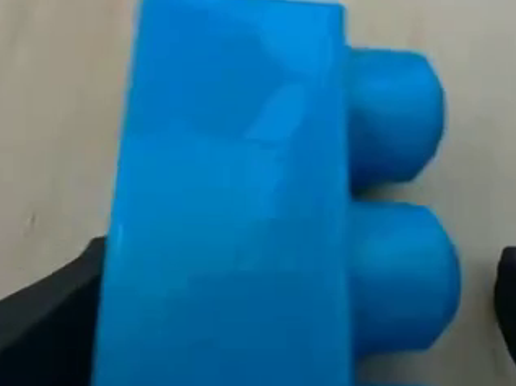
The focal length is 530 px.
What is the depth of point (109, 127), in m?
0.12
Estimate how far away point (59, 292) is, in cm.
8.2
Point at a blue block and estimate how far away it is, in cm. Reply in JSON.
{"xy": [277, 279], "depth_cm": 7.8}
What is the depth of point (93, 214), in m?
0.11
